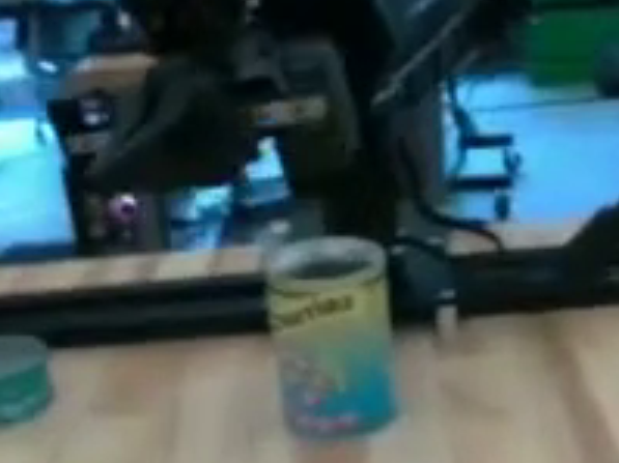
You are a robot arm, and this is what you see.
Of the pair the spot at pixel (x=7, y=405) and the spot at pixel (x=318, y=60), the one farther out is the spot at pixel (x=7, y=405).
distance from the spot at pixel (x=539, y=380) to the spot at pixel (x=178, y=178) is roughly 25.4 cm
Seen from the camera, of the spot at pixel (x=465, y=4) and the spot at pixel (x=539, y=380) the further one is the spot at pixel (x=465, y=4).
The depth of the spot at pixel (x=468, y=17) is 80.2 cm.
The z-distance from the camera to the spot at pixel (x=371, y=430) is 56.8 cm.
The spot at pixel (x=178, y=178) appears at a camera distance of 50.9 cm.
Measured point to point, the spot at pixel (x=371, y=430) and the spot at pixel (x=465, y=4) are 37.2 cm apart.
